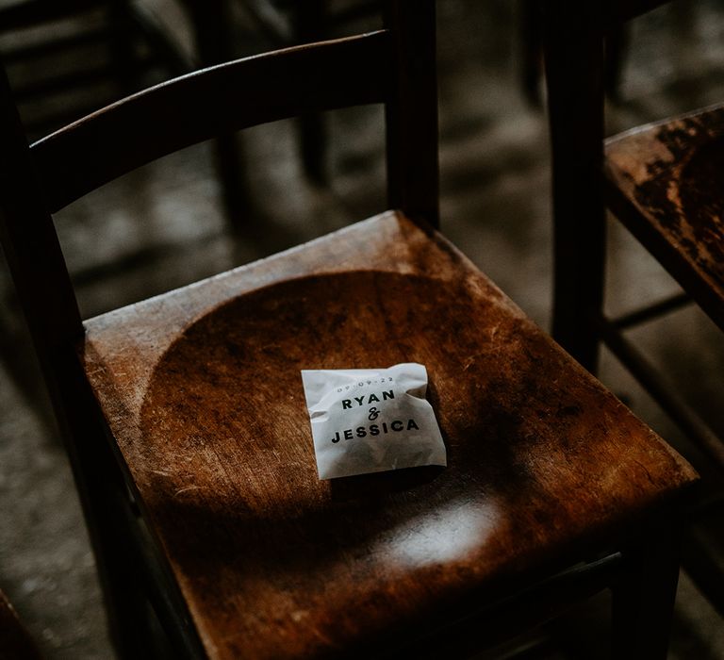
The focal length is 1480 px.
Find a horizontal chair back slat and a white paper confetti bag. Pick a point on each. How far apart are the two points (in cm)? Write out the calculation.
Horizontal chair back slat: pixel (208, 109), depth: about 120.1 cm
White paper confetti bag: pixel (371, 420), depth: about 113.3 cm
Offset across the image: about 28.1 cm
Depth offset = 120.1 - 113.3 = 6.8 cm
Straight-line distance = sqrt(offset across the image^2 + depth offset^2) = sqrt(28.1^2 + 6.8^2) = 28.9 cm
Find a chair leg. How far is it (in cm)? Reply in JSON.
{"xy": [575, 175], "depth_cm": 138.9}
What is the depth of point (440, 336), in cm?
122.6
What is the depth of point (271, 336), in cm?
123.5
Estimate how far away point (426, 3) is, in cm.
120.9
